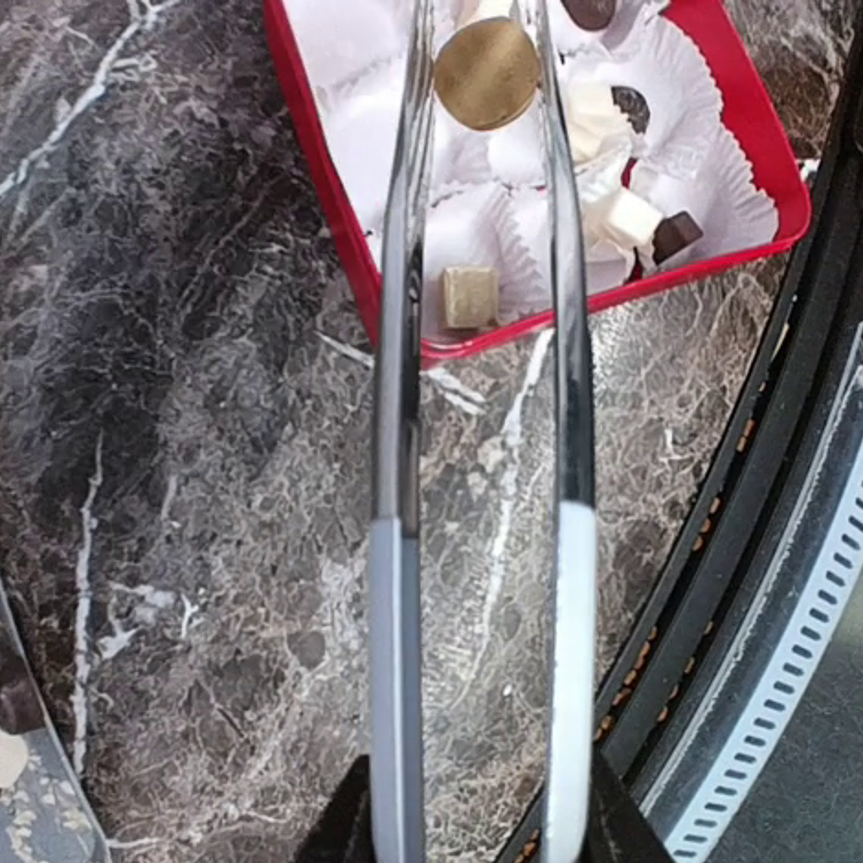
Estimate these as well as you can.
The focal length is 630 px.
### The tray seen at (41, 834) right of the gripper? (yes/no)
No.

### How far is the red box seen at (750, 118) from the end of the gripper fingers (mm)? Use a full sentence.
From the fingertips, the distance to the red box seen at (750, 118) comes to 267 mm.

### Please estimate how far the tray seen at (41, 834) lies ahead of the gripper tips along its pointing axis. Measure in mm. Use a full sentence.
The approach-axis offset between the TCP and the tray seen at (41, 834) is 54 mm.

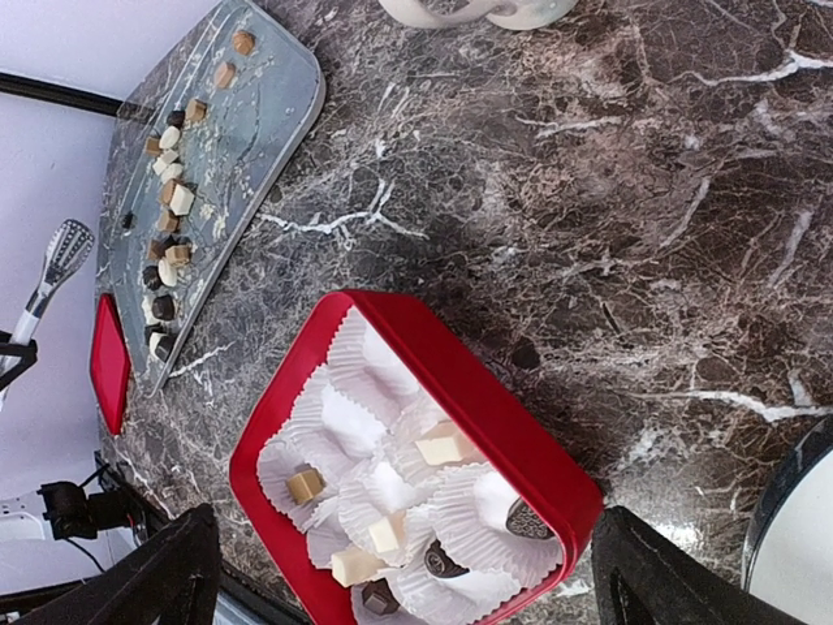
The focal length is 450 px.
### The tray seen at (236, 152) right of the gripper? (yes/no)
No.

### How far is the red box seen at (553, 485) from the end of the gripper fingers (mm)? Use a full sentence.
From the fingertips, the distance to the red box seen at (553, 485) comes to 107 mm.

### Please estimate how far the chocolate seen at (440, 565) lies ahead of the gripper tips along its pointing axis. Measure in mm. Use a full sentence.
The approach-axis offset between the TCP and the chocolate seen at (440, 565) is 83 mm.

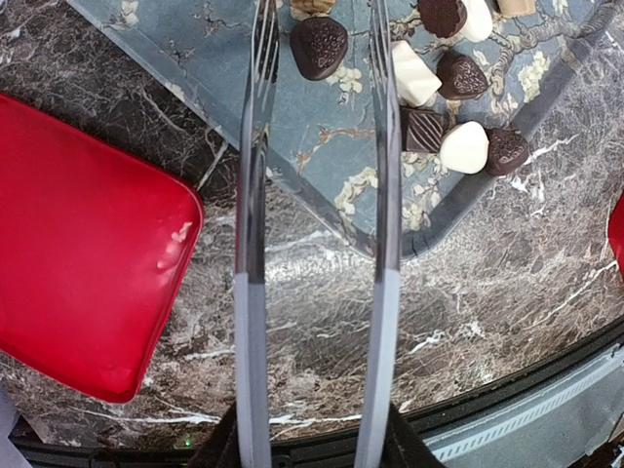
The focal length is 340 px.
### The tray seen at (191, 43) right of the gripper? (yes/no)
No.

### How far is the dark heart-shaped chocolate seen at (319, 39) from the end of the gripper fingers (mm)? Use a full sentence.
From the fingertips, the distance to the dark heart-shaped chocolate seen at (319, 39) comes to 157 mm.

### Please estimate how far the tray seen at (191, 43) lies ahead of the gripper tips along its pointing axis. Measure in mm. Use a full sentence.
The approach-axis offset between the TCP and the tray seen at (191, 43) is 114 mm.

